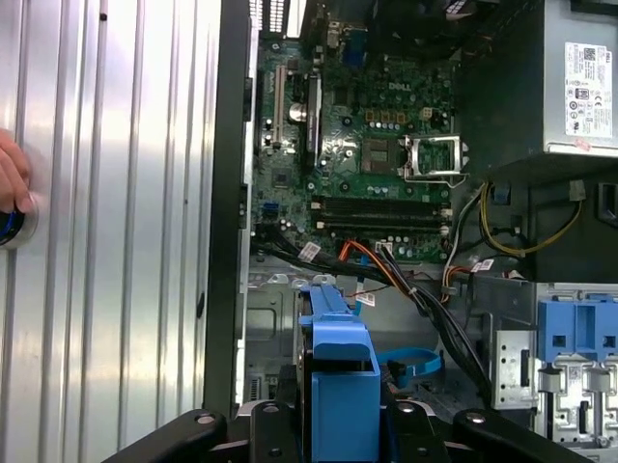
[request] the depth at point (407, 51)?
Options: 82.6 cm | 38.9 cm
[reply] 38.9 cm
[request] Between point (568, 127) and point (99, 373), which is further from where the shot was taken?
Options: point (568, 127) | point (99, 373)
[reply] point (99, 373)
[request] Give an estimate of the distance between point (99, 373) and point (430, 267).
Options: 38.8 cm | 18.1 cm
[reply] 38.8 cm
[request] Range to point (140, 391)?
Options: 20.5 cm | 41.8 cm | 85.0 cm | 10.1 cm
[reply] 41.8 cm
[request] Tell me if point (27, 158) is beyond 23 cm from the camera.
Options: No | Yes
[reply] Yes
